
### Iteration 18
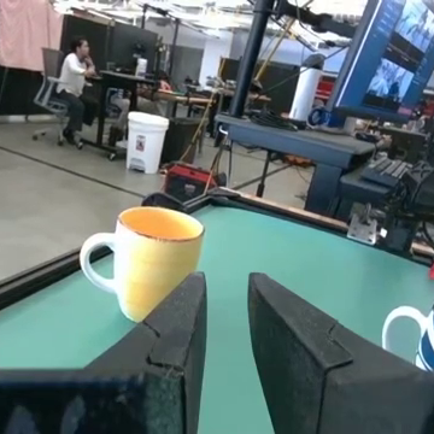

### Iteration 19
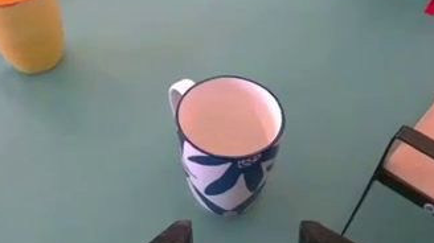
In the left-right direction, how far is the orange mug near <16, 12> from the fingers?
About 20.3 centimeters left.
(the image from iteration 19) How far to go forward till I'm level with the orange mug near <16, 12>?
35.5 centimeters ahead.
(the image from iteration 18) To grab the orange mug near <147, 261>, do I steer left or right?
Left for the orange mug near <147, 261>.
